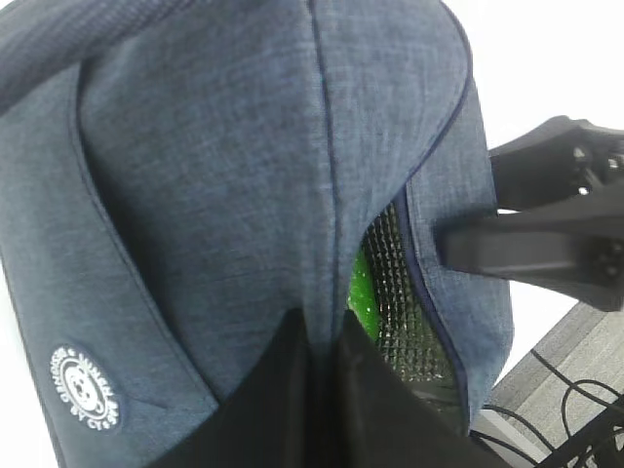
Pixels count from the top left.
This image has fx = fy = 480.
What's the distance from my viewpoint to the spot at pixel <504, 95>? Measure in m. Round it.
0.40m
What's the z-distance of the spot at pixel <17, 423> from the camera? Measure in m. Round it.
0.25m
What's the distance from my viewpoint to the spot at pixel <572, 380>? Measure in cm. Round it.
141cm
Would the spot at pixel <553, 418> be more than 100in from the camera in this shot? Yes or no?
no
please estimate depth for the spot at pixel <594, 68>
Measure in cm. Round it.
45cm
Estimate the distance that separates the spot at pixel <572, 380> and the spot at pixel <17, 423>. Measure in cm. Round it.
152cm
